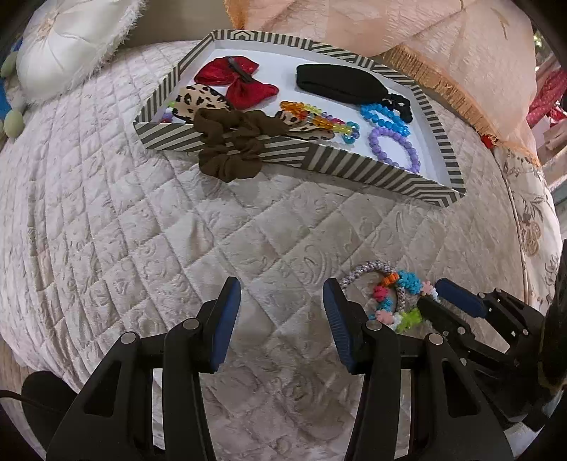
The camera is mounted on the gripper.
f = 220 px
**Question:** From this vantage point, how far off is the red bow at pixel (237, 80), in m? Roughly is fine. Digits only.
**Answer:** 0.19

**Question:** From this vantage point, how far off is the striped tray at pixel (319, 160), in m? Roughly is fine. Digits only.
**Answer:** 0.16

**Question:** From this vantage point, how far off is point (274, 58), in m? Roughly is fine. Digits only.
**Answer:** 0.24

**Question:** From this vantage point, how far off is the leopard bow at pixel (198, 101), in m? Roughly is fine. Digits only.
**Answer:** 0.15

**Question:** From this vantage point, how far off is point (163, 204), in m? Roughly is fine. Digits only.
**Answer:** 0.15

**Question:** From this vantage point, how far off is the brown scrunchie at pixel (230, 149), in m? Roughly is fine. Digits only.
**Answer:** 0.14

